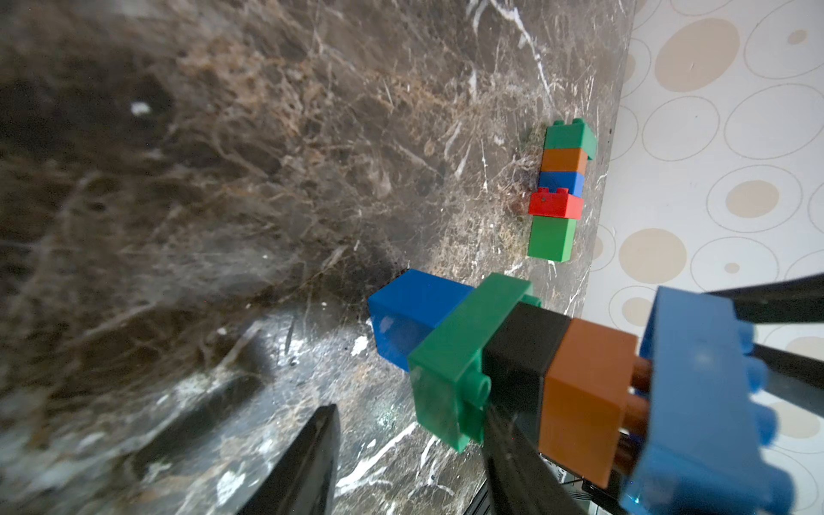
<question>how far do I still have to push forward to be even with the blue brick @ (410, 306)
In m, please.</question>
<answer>0.039 m</answer>
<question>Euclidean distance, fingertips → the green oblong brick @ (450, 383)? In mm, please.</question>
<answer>21 mm</answer>
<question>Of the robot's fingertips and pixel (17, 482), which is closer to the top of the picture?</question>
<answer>the robot's fingertips</answer>
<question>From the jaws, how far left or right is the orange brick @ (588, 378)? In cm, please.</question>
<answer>right 5.1 cm</answer>
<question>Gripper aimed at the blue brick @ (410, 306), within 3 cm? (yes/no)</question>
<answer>yes</answer>
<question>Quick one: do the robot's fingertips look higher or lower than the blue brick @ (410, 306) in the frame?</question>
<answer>lower</answer>
